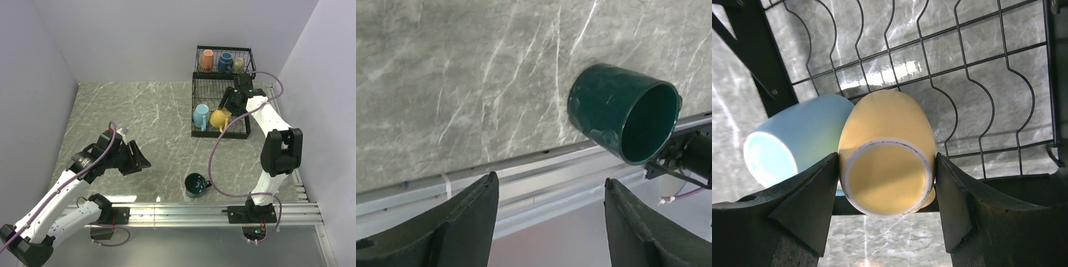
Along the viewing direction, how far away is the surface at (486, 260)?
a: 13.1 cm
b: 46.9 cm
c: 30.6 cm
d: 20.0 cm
a: 13.1 cm
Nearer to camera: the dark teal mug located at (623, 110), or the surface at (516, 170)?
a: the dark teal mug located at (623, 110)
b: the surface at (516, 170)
a: the dark teal mug located at (623, 110)
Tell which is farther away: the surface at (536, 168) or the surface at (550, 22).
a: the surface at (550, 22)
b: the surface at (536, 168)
b: the surface at (536, 168)
